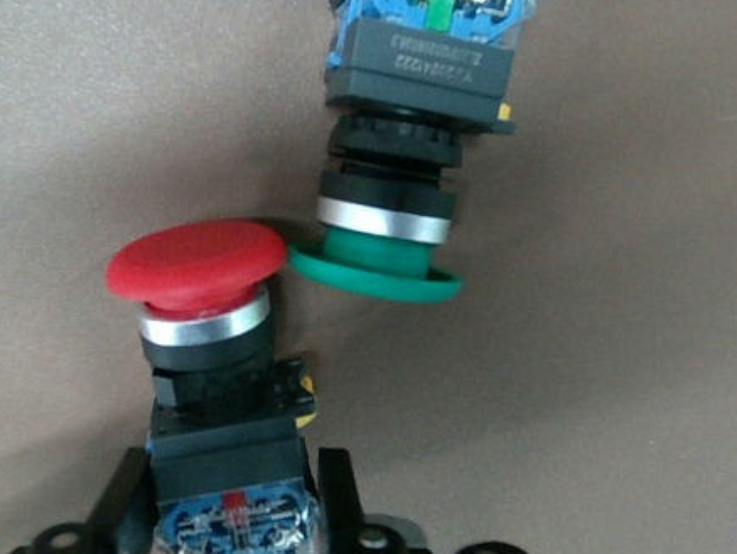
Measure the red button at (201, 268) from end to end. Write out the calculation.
Physical size ~ 3.8 cm
Endpoints: (106, 282), (285, 256)
Apparent size = sqrt((285 - 106)**2 + (282 - 256)**2) = 181 px
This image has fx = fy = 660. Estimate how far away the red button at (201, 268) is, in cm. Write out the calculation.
Depth = focal length * physical size / apparent size = 660 * 3.8 / 181 = 13.9 cm
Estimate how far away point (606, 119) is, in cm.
16.3
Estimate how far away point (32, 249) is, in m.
0.156
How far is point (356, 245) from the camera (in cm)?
13.5
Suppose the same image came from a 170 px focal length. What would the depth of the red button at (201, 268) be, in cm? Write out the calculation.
Depth = focal length * physical size / apparent size = 170 * 3.8 / 181 = 3.6 cm
